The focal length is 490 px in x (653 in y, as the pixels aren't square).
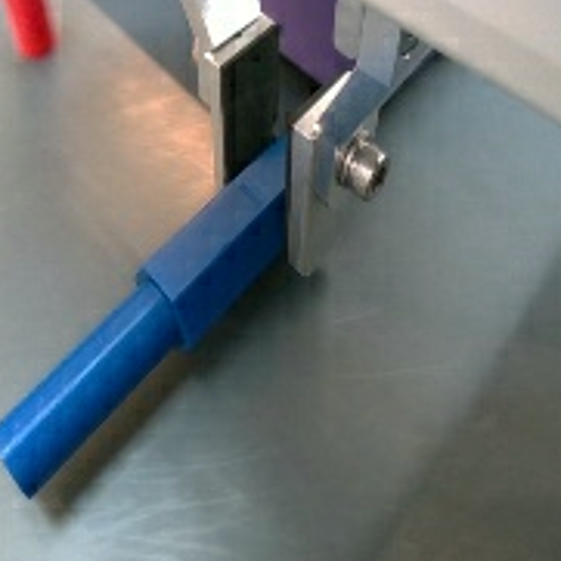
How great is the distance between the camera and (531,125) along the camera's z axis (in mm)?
197

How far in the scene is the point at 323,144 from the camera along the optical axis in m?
0.12

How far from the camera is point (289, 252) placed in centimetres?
14.8

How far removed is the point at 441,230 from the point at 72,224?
0.406 feet

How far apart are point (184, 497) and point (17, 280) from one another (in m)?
0.07

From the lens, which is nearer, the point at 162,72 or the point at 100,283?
the point at 100,283

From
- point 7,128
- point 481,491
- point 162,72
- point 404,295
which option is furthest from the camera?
point 162,72

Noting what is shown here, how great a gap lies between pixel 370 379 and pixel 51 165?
122 millimetres

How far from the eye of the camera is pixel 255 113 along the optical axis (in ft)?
0.51

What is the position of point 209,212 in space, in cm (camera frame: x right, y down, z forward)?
(-2.1, -1.5, 14.2)

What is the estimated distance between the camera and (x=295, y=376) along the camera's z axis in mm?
138

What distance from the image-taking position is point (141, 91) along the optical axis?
18.9cm

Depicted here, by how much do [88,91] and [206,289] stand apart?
0.10 m

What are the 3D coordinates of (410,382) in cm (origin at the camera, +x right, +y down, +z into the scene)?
(3.7, 2.2, 14.0)

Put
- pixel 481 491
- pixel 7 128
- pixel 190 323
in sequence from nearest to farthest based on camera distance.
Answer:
pixel 481 491, pixel 190 323, pixel 7 128

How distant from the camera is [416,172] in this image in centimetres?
18.0

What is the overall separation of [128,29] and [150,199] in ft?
0.25

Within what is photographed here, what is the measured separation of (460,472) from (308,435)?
3.8 centimetres

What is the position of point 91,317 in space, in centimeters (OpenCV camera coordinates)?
(-5.7, 0.8, 14.1)

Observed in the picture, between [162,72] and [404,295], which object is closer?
[404,295]

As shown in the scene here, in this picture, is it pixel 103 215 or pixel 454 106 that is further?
pixel 454 106

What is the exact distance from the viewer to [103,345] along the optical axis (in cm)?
12.6

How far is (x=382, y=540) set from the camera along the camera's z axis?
11.9 cm
